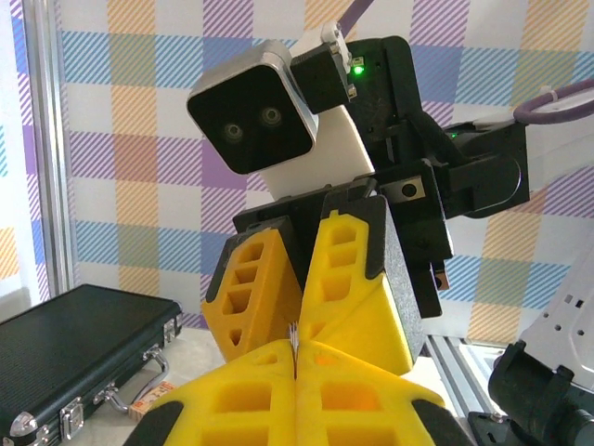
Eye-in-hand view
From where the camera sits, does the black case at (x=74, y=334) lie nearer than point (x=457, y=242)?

yes

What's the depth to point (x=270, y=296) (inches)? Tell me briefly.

Point (x=270, y=296) lies at roughly 4.9 inches from the camera.

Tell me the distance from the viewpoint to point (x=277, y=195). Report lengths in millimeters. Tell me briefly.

In camera coordinates, point (x=277, y=195) has a depth of 185 millimeters.

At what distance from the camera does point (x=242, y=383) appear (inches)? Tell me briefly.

From the viewpoint of this photo, point (x=242, y=383) is 2.8 inches away.

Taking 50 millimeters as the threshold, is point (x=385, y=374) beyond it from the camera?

yes

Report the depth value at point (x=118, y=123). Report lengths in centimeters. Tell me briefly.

The camera is separated from point (x=118, y=123) by 68.2 centimeters.

